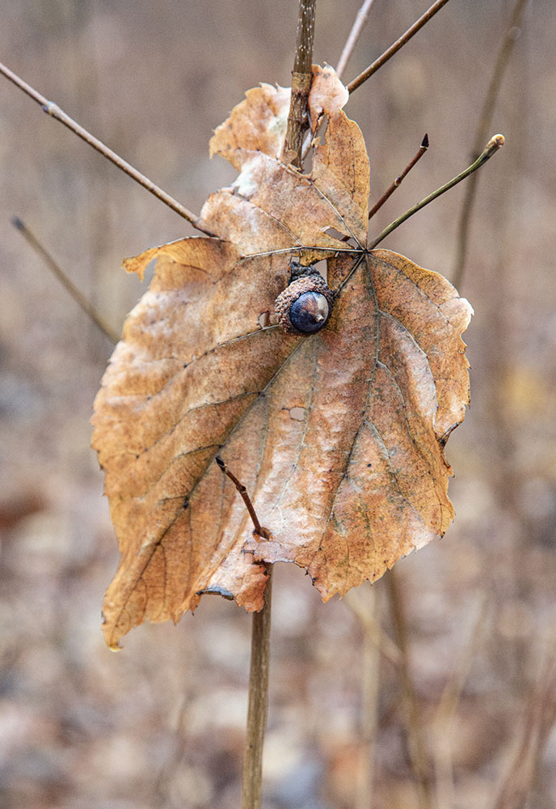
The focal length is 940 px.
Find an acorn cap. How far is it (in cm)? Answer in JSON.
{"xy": [296, 293], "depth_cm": 22.3}
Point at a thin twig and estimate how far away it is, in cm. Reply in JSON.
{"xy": [444, 188], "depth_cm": 19.7}
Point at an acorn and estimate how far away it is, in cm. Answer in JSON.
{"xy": [304, 301], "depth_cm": 22.2}
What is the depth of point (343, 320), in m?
0.229
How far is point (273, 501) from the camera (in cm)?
22.8
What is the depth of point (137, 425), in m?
0.248
